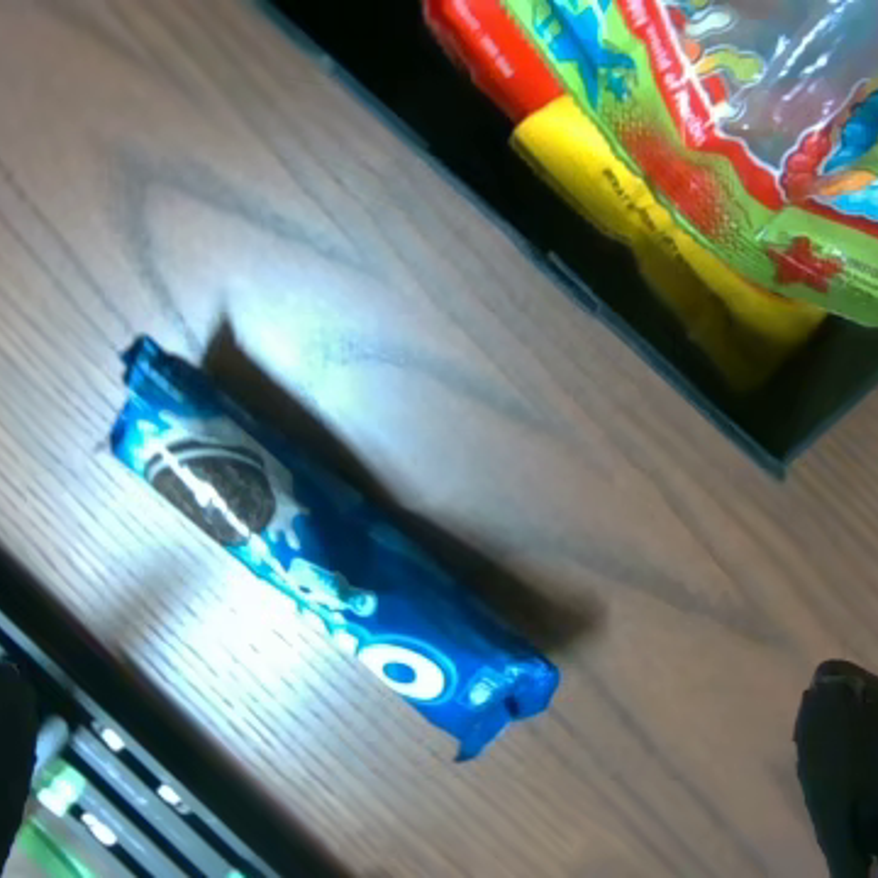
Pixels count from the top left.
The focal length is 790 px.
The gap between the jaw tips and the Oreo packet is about 17.5 cm.
